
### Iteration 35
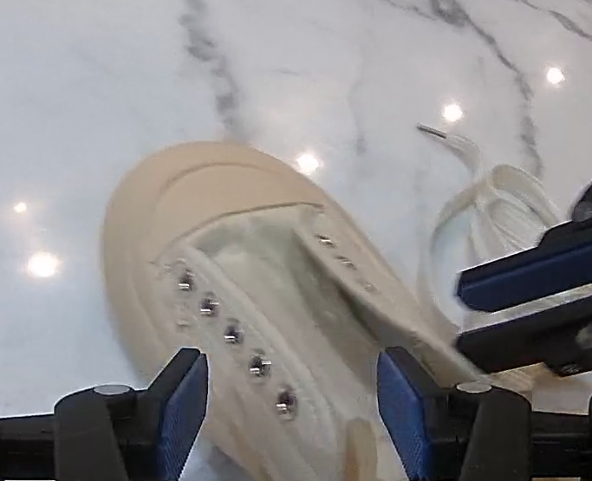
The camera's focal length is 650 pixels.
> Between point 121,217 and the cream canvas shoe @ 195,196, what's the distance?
Somewhere around 2.9cm.

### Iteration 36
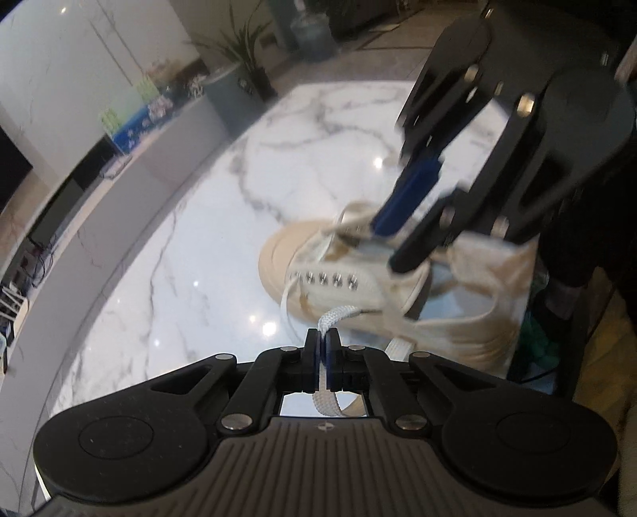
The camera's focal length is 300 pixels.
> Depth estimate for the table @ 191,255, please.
Around 42.2cm.

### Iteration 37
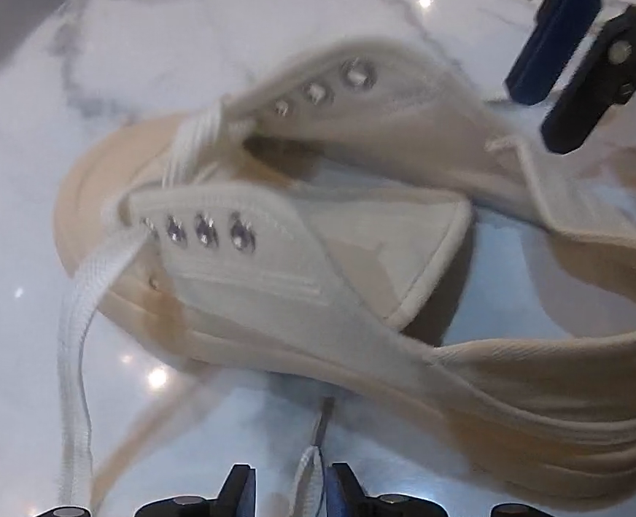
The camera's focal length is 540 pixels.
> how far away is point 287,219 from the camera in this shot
Somewhere near 11.1cm.
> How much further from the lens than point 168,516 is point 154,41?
28.7cm behind.
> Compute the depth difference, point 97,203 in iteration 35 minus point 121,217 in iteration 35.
The gap is 6.9cm.
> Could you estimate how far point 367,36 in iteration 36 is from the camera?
It's roughly 205.3cm from the lens.

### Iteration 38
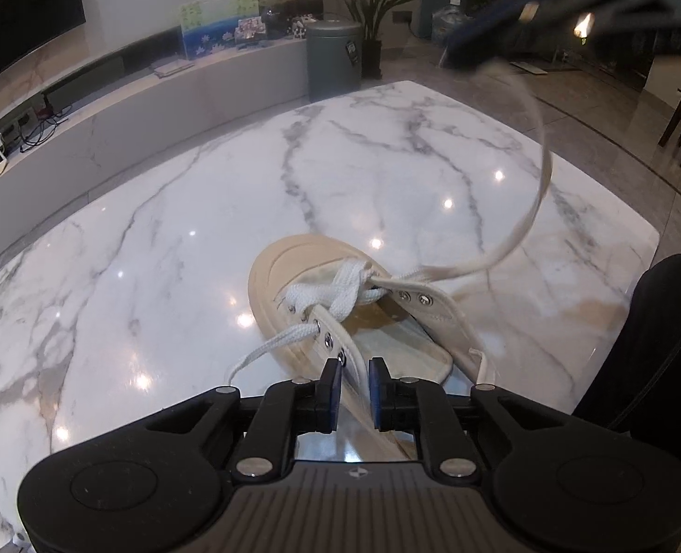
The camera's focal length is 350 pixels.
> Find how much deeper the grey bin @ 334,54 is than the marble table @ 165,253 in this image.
Estimated 90.8cm.
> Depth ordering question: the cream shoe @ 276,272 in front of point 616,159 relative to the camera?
Yes
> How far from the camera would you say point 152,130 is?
Approximately 120.2cm.
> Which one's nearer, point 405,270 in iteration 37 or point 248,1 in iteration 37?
Looks like point 405,270 in iteration 37.

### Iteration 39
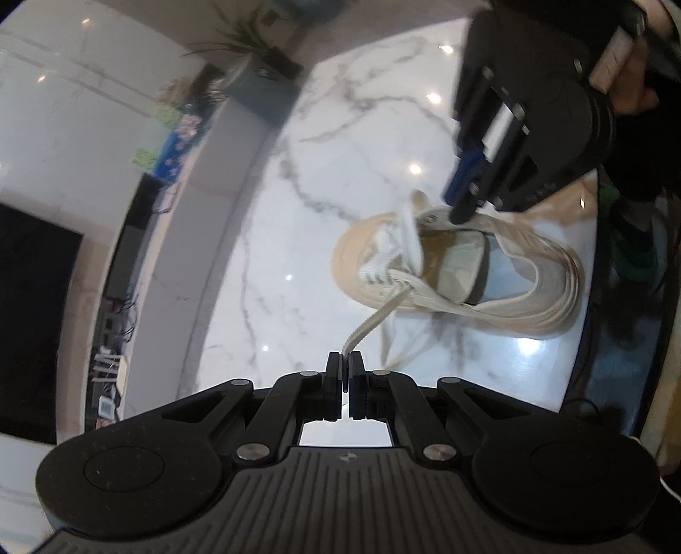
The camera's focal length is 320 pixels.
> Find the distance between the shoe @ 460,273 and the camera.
24.5cm, roughly.
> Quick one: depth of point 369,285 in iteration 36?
It's roughly 19.9cm from the lens.
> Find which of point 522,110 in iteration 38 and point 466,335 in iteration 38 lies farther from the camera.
Point 522,110 in iteration 38 is further.
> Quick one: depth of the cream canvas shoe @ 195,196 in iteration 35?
23.8cm, roughly.
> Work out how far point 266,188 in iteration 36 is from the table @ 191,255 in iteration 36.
Roughly 15.6cm.
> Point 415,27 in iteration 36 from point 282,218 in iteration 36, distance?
Somewhere around 278.1cm.
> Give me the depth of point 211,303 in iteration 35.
It's about 20.9cm away.
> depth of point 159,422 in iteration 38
Roughly 7.3cm.
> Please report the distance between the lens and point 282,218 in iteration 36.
Around 39.7cm.
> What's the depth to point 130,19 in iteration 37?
About 41.4cm from the camera.
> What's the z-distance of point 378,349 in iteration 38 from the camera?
The camera is 21.2cm from point 378,349 in iteration 38.
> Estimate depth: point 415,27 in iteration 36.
Estimated at 197.8cm.
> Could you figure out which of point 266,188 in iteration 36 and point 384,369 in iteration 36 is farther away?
Point 266,188 in iteration 36 lies farther out.
